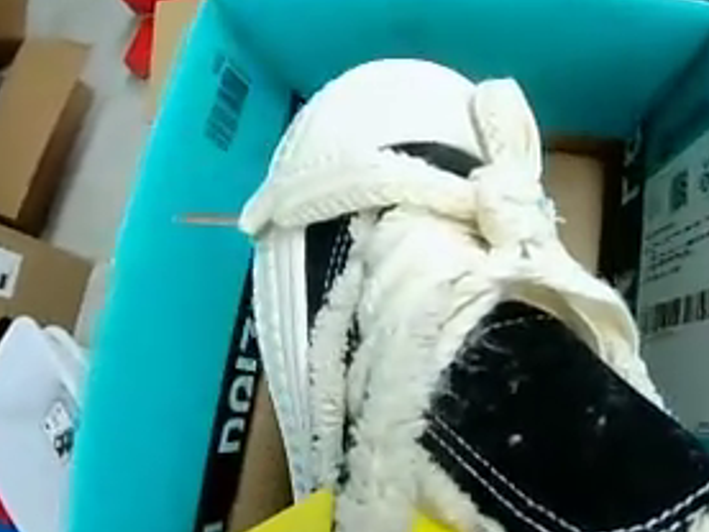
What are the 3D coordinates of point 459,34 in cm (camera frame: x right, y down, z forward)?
(4.4, -9.9, 21.2)

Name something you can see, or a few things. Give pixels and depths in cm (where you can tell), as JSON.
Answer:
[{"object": "shoe", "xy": [400, 208]}, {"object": "shoebox", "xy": [147, 390], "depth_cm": 20.1}]

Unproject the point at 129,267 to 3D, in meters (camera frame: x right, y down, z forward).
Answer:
(-0.083, 0.000, 0.187)

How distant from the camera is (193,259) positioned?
0.223m

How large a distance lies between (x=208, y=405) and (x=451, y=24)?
0.200 m

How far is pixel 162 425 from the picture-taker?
0.211 metres

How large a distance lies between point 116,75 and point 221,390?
147.4 cm

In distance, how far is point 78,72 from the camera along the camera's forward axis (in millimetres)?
1110

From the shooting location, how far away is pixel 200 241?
0.741ft

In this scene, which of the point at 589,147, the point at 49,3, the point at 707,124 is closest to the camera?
the point at 707,124

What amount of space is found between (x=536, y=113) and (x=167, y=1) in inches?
35.49

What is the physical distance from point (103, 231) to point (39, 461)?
24.00 inches

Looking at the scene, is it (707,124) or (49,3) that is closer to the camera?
(707,124)

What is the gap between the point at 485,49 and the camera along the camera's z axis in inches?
8.63

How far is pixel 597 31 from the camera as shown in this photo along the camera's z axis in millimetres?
187

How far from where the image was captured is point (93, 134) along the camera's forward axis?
138.9 centimetres

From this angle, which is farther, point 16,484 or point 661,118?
point 16,484

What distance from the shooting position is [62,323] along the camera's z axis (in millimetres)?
1202
